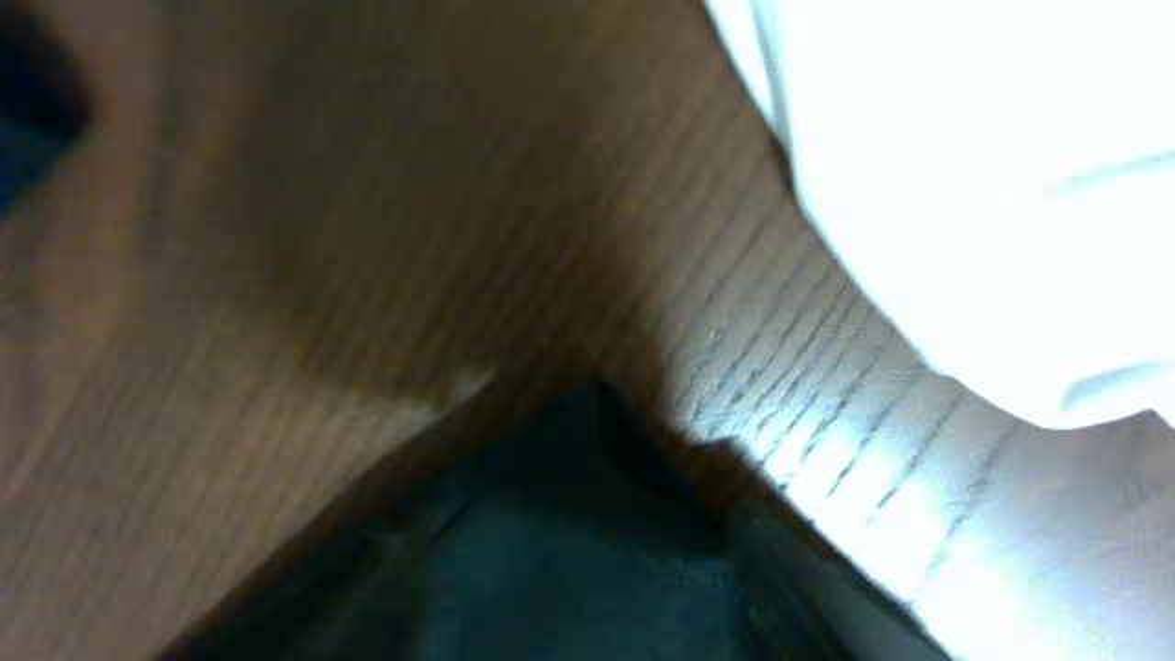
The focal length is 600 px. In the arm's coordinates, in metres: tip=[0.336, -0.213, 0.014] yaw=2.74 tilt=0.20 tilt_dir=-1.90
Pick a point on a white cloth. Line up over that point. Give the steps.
White cloth: pixel (973, 116)
Spot straight below the gripper: (583, 483)
Error right in the picture ≈ 0.062 m
Error up in the picture ≈ 0.068 m
Picture right, in the arm's axes = (cos(yaw), sin(yaw)) = (cos(2.74), sin(2.74)) = (-0.920, 0.391)
Picture up, in the arm's axes = (-sin(yaw), cos(yaw)) = (-0.391, -0.920)
Move = error right × picture right + error up × picture up = 0.062 × (-0.920, 0.391) + 0.068 × (-0.391, -0.920) = (-0.084, -0.038) m
New position = tip + move = (0.336, -0.213) + (-0.084, -0.038) = (0.252, -0.251) m
Distance to move = √((-0.084)² + (-0.038)²) = 0.092 m
Lined up before moving (within 0.02 m)? 0.092 ≥ 0.02, so no
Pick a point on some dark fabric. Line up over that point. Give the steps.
Dark fabric: pixel (557, 557)
Spot straight below the gripper: (583, 483)
Error right in the picture ≈ -0.005 m
Error up in the picture ≈ -0.015 m
Picture right, in the arm's axes = (cos(yaw), sin(yaw)) = (cos(2.74), sin(2.74)) = (-0.920, 0.391)
Picture up, in the arm's axes = (-sin(yaw), cos(yaw)) = (-0.391, -0.920)
Move = error right × picture right + error up × picture up = -0.005 × (-0.920, 0.391) + (-0.015) × (-0.391, -0.920) = (0.010, 0.012) m
New position = tip + move = (0.336, -0.213) + (0.010, 0.012) = (0.346, -0.201) m
Distance to move = √(0.010² + 0.012²) = 0.016 m
Lined up before moving (within 0.02 m)? 0.016 < 0.02, so yes
